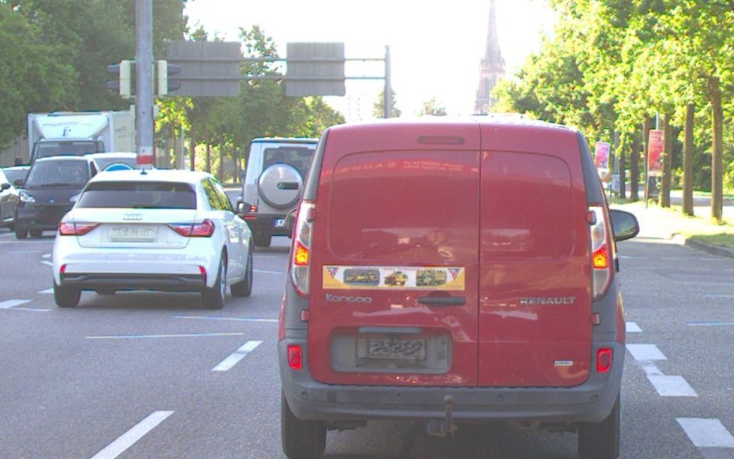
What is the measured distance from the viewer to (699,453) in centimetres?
1361

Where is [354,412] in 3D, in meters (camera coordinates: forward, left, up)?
(12.44, 0.06, -0.87)

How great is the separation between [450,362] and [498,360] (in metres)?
0.23

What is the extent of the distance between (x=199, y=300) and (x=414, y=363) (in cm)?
1444

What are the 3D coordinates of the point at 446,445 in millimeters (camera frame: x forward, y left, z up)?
(13839, -428, -1143)

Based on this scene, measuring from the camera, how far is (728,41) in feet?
203

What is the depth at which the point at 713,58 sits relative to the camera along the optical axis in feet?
205

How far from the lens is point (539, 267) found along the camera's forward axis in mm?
12434

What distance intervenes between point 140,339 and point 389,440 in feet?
23.3

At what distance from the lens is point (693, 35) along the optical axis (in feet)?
215

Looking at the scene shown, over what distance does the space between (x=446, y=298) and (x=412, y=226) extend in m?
0.38

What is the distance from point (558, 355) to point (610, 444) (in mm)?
646

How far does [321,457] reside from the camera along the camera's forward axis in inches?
504

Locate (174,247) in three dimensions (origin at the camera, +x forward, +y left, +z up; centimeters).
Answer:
(2565, 189, -18)

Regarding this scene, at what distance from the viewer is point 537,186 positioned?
12.4m

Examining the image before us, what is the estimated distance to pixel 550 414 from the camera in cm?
1241

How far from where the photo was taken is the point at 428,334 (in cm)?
1248

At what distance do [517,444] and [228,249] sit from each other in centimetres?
1223
